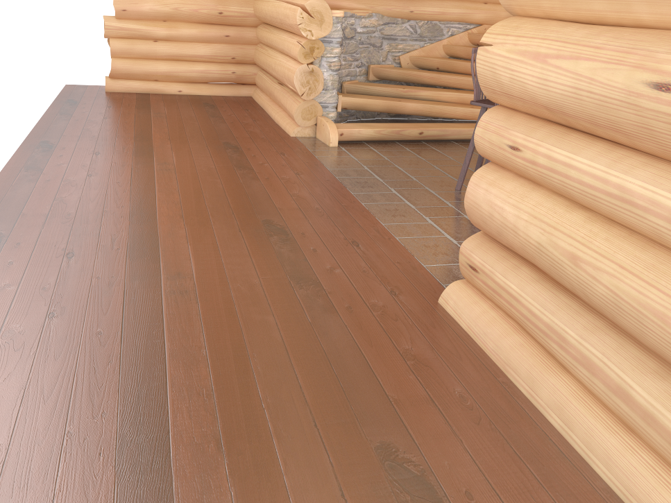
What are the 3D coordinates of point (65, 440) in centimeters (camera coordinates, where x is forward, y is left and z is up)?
(238, 104, -73)

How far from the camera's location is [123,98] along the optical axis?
9286 mm

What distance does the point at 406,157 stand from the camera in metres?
7.12

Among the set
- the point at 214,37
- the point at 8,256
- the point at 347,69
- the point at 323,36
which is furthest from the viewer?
the point at 214,37

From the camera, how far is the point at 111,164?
596cm

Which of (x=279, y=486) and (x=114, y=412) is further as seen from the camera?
(x=114, y=412)

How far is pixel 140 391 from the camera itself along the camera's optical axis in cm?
269

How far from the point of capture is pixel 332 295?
3687 millimetres

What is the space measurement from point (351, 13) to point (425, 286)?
217 inches

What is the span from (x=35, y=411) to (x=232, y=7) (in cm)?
846

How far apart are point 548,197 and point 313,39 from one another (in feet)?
16.7

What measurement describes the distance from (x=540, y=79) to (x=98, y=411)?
94.2 inches

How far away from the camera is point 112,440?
7.86 ft

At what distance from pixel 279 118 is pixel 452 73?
2.56 m

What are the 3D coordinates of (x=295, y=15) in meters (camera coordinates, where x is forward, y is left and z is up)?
(7.13, 0.46, 2.74)

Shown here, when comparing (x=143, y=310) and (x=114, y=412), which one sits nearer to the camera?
(x=114, y=412)

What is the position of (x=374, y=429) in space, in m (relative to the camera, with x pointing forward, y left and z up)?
(2.57, -0.16, -0.74)

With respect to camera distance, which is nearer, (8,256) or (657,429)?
(657,429)

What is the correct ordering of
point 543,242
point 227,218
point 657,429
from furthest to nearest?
1. point 227,218
2. point 543,242
3. point 657,429

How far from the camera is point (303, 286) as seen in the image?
3.78m

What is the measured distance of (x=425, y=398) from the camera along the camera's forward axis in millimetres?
2798

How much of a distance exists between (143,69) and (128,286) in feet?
23.3

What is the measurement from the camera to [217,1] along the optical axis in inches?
379
